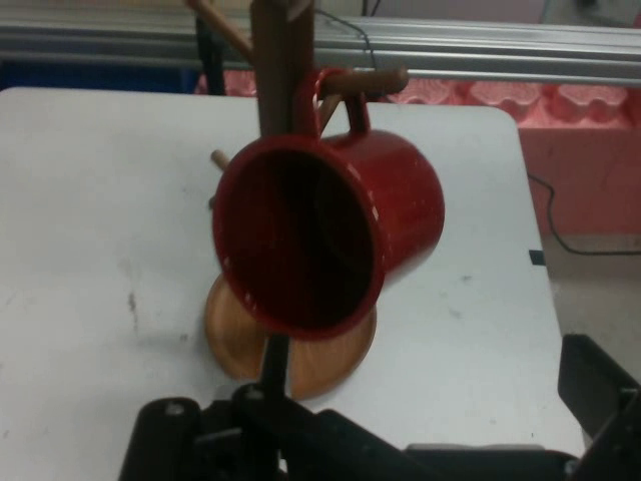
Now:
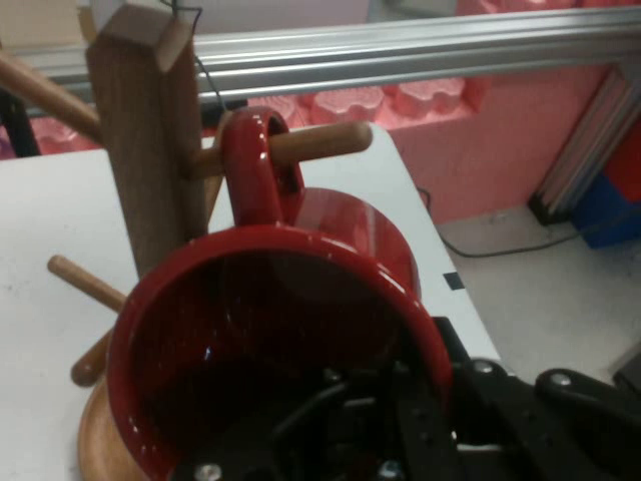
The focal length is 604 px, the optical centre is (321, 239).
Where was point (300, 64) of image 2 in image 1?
[457, 53]
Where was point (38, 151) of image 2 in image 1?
[224, 95]
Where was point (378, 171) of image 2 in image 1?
[495, 154]
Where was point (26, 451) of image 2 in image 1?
[171, 301]
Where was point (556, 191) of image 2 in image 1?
out of view
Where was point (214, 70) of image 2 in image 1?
[377, 49]
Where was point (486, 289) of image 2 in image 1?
[612, 307]
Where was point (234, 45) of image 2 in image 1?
[401, 29]
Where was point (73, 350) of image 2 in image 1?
hidden
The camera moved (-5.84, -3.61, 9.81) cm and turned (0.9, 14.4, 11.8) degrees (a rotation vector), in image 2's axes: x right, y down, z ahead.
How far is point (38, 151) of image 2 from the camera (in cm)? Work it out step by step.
In image 1: (224, 95)
Lens distortion: small
Corrected for the turn = (224, 95) rotated by (-0.9, -14.4, -11.8) degrees = (30, 135)
Disparity in y = 135 − 151 = -16 px
Pixels from centre = 135 − 239 = -104 px
Depth = (focal length × move down − pixels from centre × move ahead) ÷ disparity = (604 × (-3.61) − (-104) × 9.81) ÷ (-16) = (-2180.44 − (-1020.24)) ÷ (-16) = -1160.2 ÷ (-16) = 72.5 cm
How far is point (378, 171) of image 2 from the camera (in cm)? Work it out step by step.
In image 1: (495, 154)
Lens distortion: small
Corrected for the turn = (495, 154) rotated by (-0.9, -14.4, -11.8) degrees = (320, 149)
Disparity in x = 320 − 378 = -58 px
Pixels from centre = 320 − 321 = -1 px
Depth = (focal length × move right − pixels from centre × move ahead) ÷ disparity = (604 × (-5.84) − (-1) × 9.81) ÷ (-58) = (-3527.36 − (-9.81)) ÷ (-58) = -3517.55 ÷ (-58) = 60.6 cm
